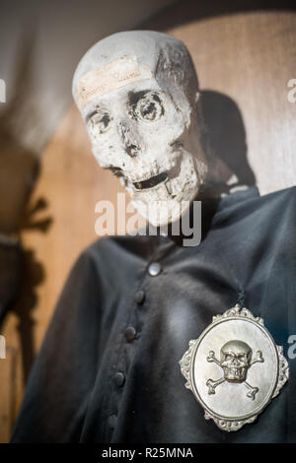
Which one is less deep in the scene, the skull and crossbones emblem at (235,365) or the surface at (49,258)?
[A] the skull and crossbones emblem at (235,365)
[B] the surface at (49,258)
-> A
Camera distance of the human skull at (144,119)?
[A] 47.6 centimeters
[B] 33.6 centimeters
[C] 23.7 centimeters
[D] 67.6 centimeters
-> D
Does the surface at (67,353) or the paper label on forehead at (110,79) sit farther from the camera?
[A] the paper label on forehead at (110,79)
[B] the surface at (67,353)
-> B
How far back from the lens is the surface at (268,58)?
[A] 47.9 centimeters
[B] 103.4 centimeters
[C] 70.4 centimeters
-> C
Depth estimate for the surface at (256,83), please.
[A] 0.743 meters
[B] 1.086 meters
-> A
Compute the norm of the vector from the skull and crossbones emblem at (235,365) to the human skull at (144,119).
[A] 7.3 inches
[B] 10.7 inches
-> B
